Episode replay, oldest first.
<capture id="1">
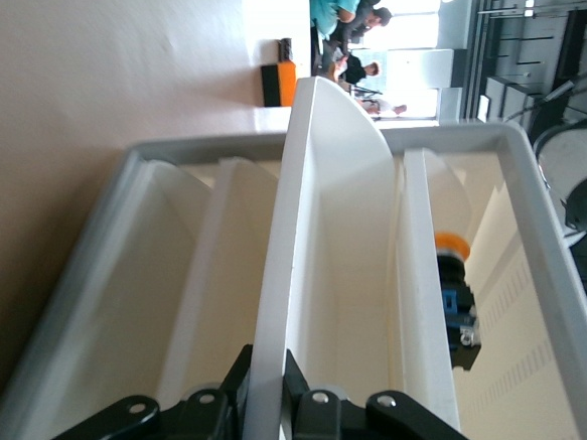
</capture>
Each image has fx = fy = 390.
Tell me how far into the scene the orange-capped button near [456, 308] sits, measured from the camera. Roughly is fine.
The range from the camera to the orange-capped button near [456, 308] is 219 mm.
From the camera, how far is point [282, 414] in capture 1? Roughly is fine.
Point [282, 414] in capture 1 has a depth from the camera of 129 mm.
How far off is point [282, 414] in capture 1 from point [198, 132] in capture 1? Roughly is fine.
The vector from point [198, 132] in capture 1 to point [282, 414] in capture 1 has a length of 367 mm.
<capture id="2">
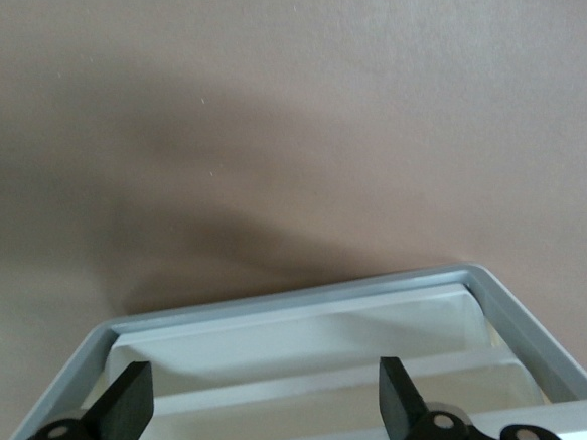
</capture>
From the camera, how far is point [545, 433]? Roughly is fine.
Measured from the camera, point [545, 433] is 95 mm away.
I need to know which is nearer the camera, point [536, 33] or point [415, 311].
The nearer to the camera, of point [536, 33] and point [415, 311], is point [536, 33].
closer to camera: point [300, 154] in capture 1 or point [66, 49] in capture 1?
Of point [300, 154] in capture 1 and point [66, 49] in capture 1, nearest the camera position is point [300, 154] in capture 1.
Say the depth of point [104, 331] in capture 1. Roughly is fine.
The camera sees point [104, 331] in capture 1 at a depth of 241 mm.
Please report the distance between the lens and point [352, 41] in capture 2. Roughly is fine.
The z-distance from the camera to point [352, 41] in capture 2 is 221 mm.
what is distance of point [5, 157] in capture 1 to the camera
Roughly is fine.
The estimated depth of point [5, 157] in capture 1 from the camera is 200 mm.
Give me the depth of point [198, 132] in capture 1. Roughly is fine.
Point [198, 132] in capture 1 appears at a camera distance of 440 mm.
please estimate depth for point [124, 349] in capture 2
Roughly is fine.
In camera coordinates, point [124, 349] in capture 2 has a depth of 275 mm.
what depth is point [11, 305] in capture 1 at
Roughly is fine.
Seen from the camera, point [11, 305] in capture 1 lies at a depth of 205 mm.
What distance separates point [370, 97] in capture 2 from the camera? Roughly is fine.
The camera is separated from point [370, 97] in capture 2 by 233 mm.
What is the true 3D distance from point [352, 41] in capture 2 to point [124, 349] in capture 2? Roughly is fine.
The direct distance between point [352, 41] in capture 2 and point [124, 349] in capture 2 works out to 253 mm.
